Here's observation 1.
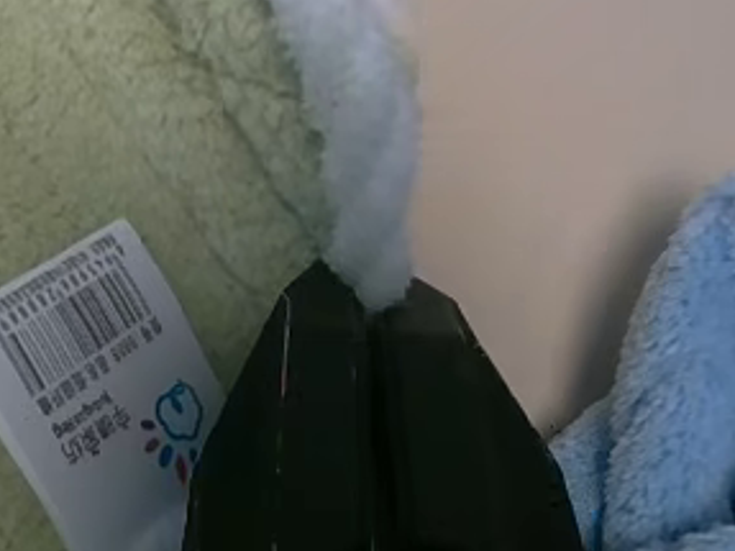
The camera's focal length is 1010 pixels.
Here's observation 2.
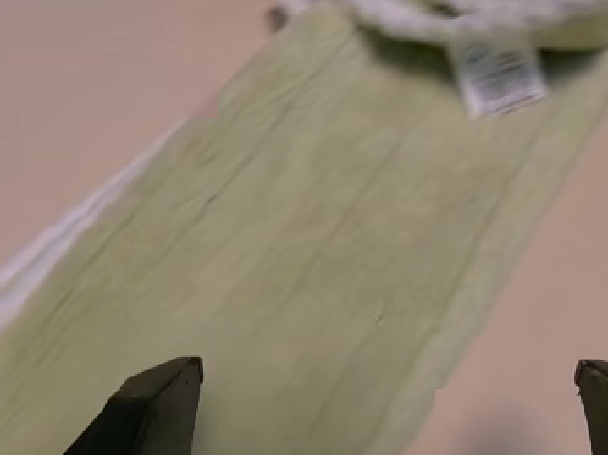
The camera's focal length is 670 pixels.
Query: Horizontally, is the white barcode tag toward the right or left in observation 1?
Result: left
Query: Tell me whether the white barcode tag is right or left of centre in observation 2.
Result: right
